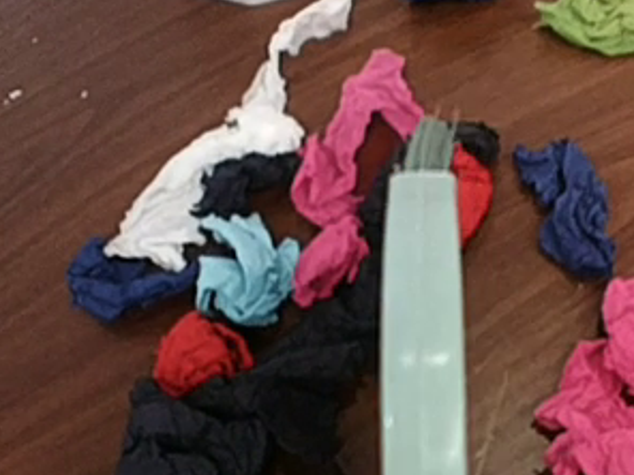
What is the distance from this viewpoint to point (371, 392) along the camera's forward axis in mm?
245

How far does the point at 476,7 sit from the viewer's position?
34.3cm

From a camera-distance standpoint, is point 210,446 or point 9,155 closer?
point 210,446

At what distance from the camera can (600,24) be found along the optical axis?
1.004 ft

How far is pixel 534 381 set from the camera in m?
0.23

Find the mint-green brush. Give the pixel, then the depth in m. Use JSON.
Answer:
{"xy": [425, 414], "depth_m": 0.079}

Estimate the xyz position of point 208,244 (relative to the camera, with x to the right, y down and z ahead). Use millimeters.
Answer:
(-42, 2, 283)

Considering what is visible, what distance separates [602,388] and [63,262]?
0.767ft

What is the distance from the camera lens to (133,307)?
0.932 feet

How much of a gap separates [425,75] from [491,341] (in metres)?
0.14

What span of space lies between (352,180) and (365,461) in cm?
10.9

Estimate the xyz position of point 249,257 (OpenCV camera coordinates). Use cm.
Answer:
(-2.4, 0.7, 25.8)

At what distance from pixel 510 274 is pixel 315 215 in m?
0.08

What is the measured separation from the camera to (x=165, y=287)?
27.7 cm

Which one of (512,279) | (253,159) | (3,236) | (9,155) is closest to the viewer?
(512,279)

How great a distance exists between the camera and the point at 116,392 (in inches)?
10.68

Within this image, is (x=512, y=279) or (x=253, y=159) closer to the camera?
(x=512, y=279)

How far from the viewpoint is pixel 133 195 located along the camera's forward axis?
1.069ft
